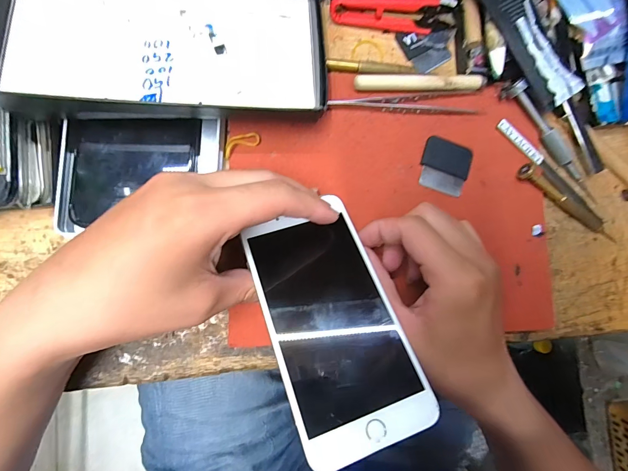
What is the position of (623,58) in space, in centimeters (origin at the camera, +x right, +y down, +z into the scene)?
(26.2, -15.0, 27.9)

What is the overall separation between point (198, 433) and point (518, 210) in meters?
0.340

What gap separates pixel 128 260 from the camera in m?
0.146

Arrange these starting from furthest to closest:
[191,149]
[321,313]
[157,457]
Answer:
[157,457] > [191,149] > [321,313]

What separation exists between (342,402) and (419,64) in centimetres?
26.0

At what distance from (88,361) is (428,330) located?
221 mm

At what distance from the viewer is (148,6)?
8.56 inches

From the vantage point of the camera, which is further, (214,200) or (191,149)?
(191,149)

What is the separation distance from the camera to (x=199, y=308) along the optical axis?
0.563ft

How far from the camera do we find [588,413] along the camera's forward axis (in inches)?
18.49

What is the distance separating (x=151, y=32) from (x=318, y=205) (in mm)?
158

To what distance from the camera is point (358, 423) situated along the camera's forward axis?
0.572 feet

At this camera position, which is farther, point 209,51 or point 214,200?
point 209,51

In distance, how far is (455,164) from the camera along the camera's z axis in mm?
264

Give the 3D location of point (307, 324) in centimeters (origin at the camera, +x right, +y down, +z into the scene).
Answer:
(-0.4, 5.3, 19.7)

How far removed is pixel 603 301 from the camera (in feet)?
0.917

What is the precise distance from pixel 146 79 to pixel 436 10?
0.219m

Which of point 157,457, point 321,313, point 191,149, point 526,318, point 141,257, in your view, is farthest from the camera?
point 157,457

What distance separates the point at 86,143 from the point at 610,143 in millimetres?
414

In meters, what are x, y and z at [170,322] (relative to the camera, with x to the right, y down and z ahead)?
(-0.071, 0.043, 0.164)

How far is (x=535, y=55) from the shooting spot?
0.824 feet

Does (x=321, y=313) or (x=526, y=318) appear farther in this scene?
(x=526, y=318)

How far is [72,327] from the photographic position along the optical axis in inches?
5.75
